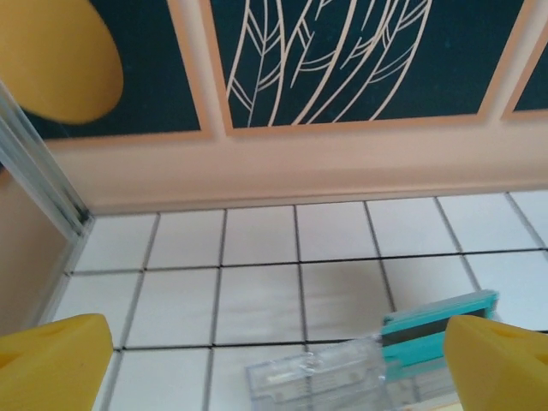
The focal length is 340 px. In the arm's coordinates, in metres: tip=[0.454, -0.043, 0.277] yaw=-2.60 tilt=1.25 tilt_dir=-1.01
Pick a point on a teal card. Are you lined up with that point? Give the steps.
Teal card: pixel (436, 330)
Spot straight below the gripper: below the picture
Error right in the picture ~ 0.111 m
Error up in the picture ~ 0.070 m
Picture right, in the arm's axes = (cos(yaw), sin(yaw)) = (cos(-2.60), sin(-2.60)) = (-0.857, -0.516)
Picture up, in the arm's axes = (-sin(yaw), cos(yaw)) = (0.516, -0.857)
Move = error right * picture right + error up * picture up = 0.111 * (-0.857, -0.516) + 0.070 * (0.516, -0.857) = (-0.059, -0.117) m
New position = tip + move = (0.454, -0.043) + (-0.059, -0.117) = (0.395, -0.160) m
Length of the move = sqrt((-0.059)**2 + (-0.117)**2) = 0.131 m
Lined up (within 0.02 m)? 0.131 >= 0.02, so no
